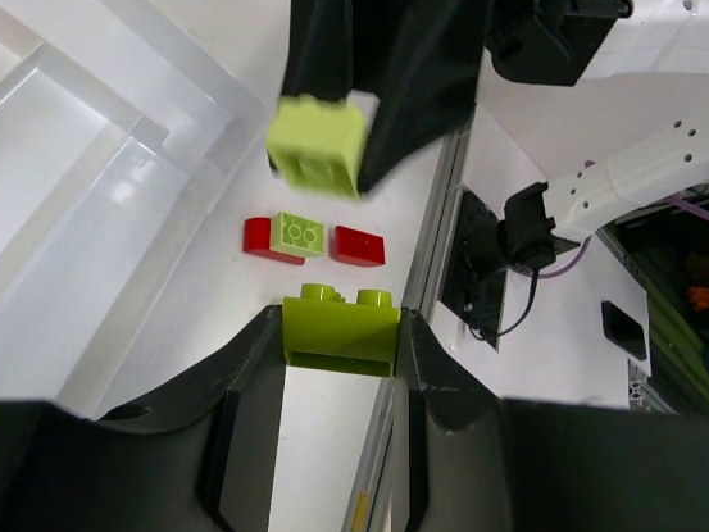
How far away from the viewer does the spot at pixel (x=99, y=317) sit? 358 millimeters
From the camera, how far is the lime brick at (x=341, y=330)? 135 millimeters
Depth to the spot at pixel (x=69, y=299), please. 349 millimeters
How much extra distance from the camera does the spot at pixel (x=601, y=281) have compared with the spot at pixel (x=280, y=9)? 373 millimeters
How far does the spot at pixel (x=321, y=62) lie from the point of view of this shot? 198 millimeters
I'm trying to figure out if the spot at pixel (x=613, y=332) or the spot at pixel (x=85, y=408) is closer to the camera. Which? The spot at pixel (x=85, y=408)
